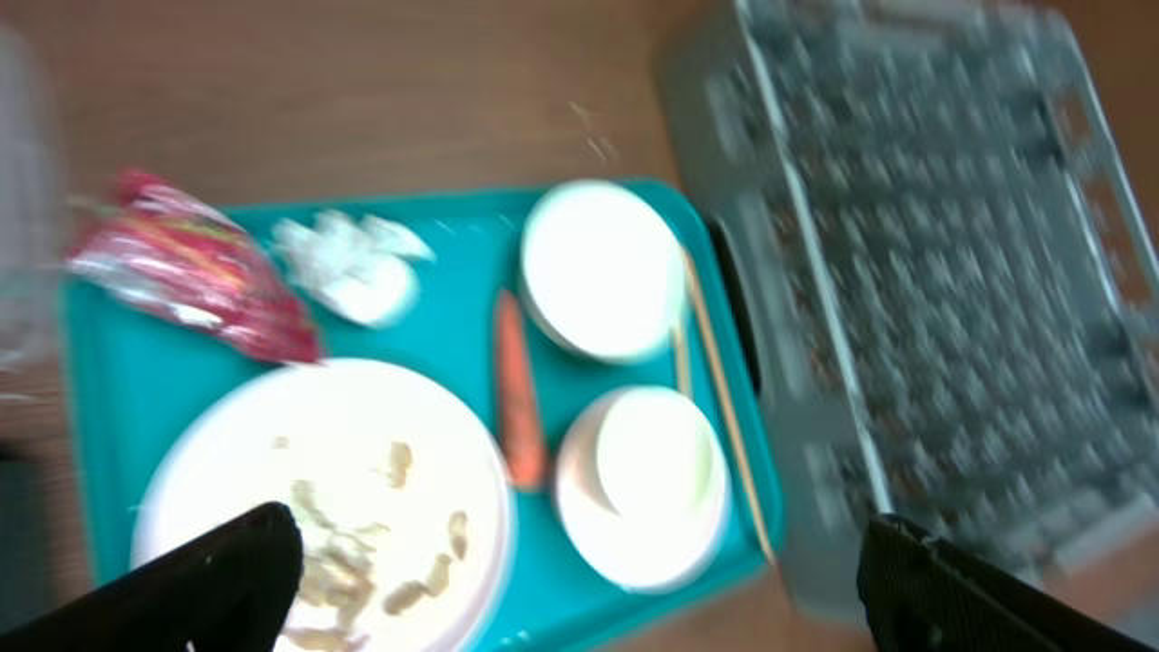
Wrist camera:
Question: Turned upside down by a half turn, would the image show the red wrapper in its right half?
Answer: yes

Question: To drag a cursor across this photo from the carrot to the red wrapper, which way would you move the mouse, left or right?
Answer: left

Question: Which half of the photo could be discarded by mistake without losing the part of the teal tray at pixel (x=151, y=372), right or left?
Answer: right

